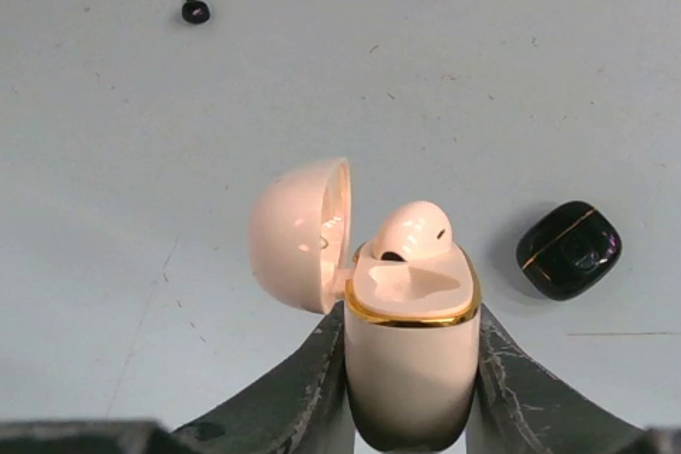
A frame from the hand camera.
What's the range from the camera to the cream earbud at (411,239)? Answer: approximately 0.117m
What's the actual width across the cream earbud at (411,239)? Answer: approximately 0.015m
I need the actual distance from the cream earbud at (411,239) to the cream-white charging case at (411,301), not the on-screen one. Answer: approximately 0.022m
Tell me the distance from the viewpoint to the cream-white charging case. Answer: approximately 0.097m
